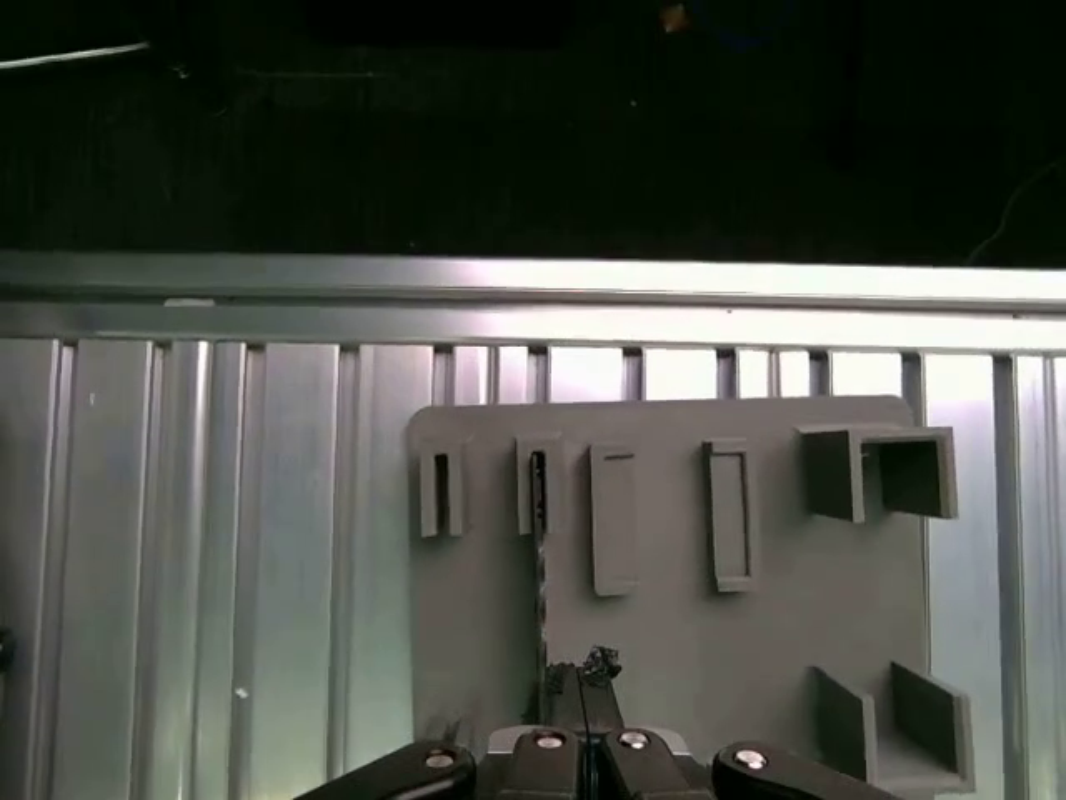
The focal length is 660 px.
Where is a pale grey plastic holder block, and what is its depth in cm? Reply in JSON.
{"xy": [760, 615], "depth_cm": 26.6}
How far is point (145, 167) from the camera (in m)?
1.071
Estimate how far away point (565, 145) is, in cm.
109.3
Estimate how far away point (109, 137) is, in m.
1.072
